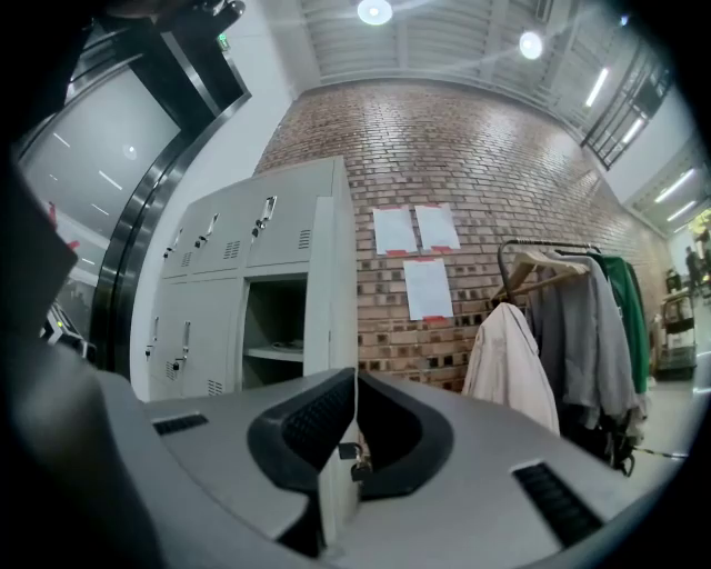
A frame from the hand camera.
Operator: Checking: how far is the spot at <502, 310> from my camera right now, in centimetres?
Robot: Approximately 47.1 centimeters
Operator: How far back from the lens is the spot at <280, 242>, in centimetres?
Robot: Approximately 45.7 centimeters
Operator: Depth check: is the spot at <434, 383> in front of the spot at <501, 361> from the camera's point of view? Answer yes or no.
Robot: No
